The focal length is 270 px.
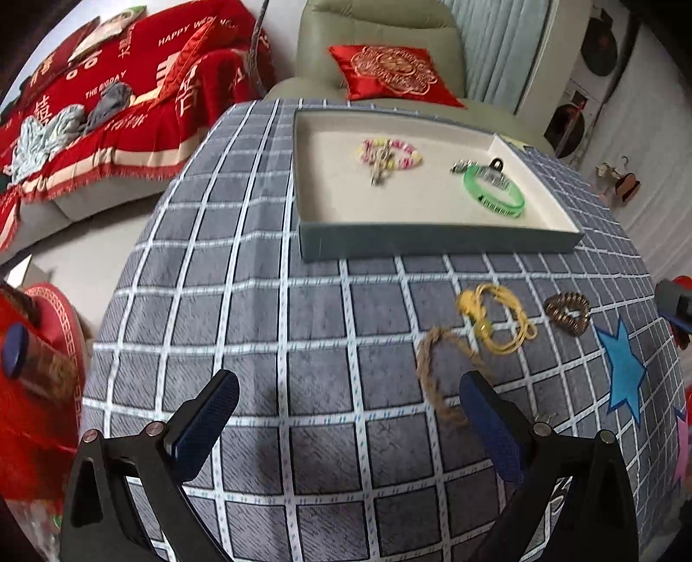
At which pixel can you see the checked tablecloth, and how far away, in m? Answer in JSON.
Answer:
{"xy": [260, 303], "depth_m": 0.158}

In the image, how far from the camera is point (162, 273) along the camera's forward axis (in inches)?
6.31

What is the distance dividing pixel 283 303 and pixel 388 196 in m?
0.132

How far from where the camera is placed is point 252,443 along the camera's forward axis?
11.6 cm

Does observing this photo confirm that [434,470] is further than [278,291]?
No

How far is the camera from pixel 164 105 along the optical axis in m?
0.560

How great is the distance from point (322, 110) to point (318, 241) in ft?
0.693

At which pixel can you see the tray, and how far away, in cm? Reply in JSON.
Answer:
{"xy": [433, 243], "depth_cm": 17.8}

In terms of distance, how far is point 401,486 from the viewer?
0.110 m

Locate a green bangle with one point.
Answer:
[495,192]

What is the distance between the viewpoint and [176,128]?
0.583 m

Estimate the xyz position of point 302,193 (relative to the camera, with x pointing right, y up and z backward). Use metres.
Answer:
(-0.039, 0.086, -0.209)

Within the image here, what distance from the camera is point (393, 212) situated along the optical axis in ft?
0.685

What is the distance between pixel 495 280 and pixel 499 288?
0.054 feet

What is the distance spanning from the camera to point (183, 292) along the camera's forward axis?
0.514 feet

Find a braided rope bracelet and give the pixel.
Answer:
(436,375)

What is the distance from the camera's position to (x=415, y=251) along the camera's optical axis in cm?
18.4

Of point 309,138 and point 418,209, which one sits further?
point 309,138

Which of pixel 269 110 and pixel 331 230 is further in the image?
pixel 269 110

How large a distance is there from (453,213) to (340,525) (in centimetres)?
24.6

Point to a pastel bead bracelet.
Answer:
[389, 155]

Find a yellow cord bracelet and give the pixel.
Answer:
(497, 319)

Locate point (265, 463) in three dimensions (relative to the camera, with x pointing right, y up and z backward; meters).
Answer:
(-0.042, -0.085, -0.111)
